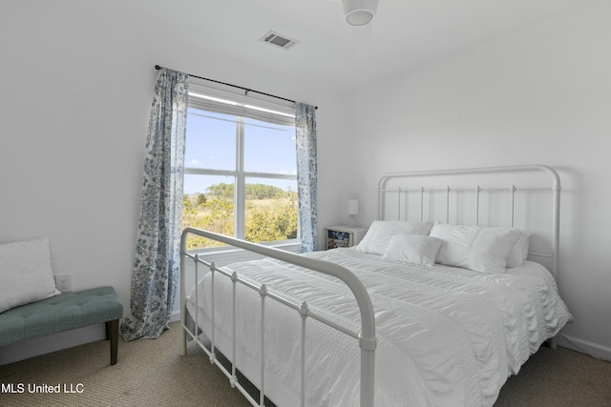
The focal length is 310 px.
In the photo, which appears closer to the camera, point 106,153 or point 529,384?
point 529,384

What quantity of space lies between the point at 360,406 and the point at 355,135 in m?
3.45

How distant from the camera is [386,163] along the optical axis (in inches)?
142

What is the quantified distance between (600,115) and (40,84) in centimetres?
399

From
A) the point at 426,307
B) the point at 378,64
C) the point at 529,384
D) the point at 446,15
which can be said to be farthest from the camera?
the point at 378,64

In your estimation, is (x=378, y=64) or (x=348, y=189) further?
(x=348, y=189)

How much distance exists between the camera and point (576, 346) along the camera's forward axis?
2293mm

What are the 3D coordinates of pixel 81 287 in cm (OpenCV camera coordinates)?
(-170, 64, 233)

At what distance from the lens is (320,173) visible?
3.84 meters

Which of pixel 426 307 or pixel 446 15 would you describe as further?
pixel 446 15

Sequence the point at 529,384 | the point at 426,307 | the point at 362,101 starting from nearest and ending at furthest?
the point at 426,307 < the point at 529,384 < the point at 362,101

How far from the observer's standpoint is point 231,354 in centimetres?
168

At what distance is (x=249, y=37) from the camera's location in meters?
2.71

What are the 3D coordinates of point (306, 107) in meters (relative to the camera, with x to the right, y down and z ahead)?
(0.02, -1.13, 3.59)

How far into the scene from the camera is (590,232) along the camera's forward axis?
224cm

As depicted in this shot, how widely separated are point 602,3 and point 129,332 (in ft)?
14.1

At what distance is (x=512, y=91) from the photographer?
103 inches

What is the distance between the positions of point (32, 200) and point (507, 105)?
376 centimetres

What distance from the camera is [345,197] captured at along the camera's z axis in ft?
13.2

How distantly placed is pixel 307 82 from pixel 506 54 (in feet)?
6.55

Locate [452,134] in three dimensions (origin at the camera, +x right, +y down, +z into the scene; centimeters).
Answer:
(143, -67, 300)

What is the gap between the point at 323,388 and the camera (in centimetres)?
112

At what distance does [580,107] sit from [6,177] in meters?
4.09
